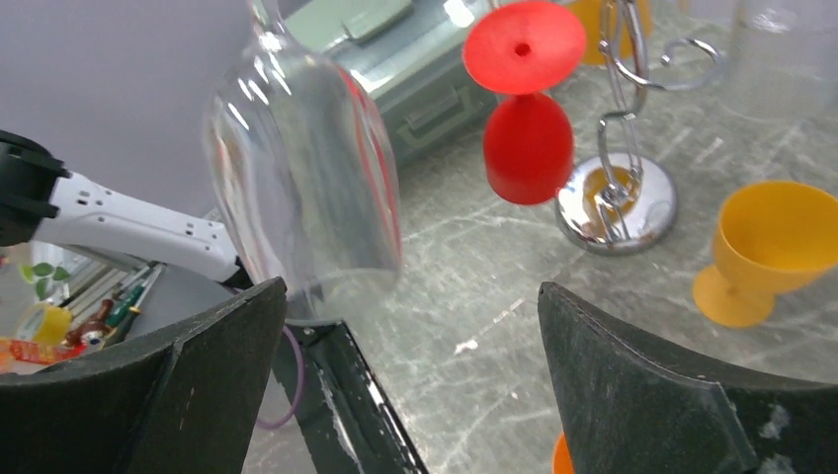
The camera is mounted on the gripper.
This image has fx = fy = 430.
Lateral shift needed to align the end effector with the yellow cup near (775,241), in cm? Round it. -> right by 32
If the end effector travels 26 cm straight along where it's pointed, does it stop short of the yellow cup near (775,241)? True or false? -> False.
